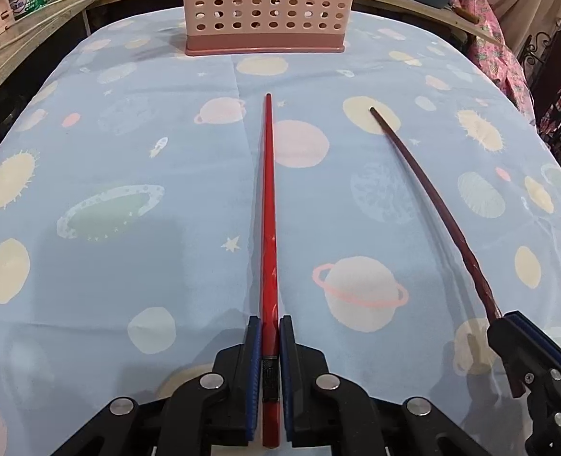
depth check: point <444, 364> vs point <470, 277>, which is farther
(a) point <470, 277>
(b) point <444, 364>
a
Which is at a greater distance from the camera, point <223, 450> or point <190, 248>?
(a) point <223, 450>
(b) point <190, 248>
b
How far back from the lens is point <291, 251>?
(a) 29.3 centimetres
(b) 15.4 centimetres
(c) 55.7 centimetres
b
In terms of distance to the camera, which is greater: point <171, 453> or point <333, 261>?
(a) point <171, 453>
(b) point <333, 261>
b
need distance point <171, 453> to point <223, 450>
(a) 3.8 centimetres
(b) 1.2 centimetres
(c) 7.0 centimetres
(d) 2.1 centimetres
c
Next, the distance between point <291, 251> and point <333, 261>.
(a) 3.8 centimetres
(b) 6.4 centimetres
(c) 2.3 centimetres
c
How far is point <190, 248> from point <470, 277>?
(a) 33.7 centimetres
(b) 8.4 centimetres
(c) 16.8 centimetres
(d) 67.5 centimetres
c
